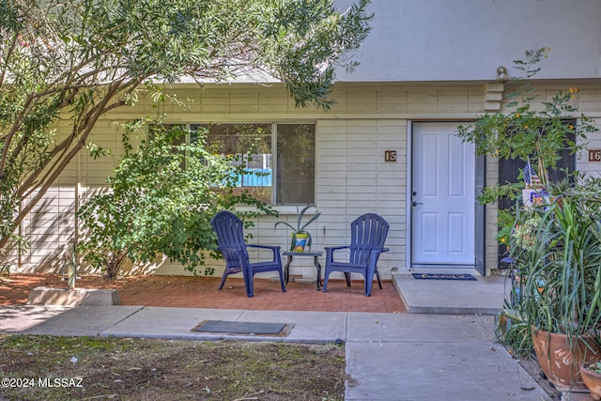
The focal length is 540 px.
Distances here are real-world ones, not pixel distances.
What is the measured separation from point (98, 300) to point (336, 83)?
416cm

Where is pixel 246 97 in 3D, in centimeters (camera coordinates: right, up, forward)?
(-81, 154, 805)

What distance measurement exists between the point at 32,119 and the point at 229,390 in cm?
398

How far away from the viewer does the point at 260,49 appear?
5.64 meters

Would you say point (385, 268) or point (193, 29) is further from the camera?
point (385, 268)

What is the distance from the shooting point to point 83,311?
227 inches

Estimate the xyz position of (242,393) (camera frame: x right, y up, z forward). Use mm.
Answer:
(-381, -1277, 3561)

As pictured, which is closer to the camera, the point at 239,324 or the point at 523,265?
the point at 523,265

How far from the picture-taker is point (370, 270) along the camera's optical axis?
669 centimetres

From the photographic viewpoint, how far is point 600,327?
3.50m

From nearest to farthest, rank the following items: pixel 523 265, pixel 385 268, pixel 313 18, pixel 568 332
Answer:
1. pixel 568 332
2. pixel 523 265
3. pixel 313 18
4. pixel 385 268

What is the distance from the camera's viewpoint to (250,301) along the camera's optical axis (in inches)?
252

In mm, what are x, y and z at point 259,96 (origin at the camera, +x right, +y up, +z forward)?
(-609, 1553, 8039)

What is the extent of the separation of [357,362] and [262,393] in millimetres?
892

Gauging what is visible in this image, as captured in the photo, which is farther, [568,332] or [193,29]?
[193,29]

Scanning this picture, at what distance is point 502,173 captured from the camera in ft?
25.6

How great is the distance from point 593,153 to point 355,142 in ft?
10.9

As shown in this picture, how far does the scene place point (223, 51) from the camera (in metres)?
5.45

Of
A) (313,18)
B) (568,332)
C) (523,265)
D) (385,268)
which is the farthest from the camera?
(385,268)

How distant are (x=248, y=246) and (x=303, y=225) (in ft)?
3.18

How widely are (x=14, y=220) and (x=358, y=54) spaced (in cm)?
478

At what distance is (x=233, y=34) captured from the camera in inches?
209

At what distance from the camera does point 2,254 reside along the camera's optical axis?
7.14 m
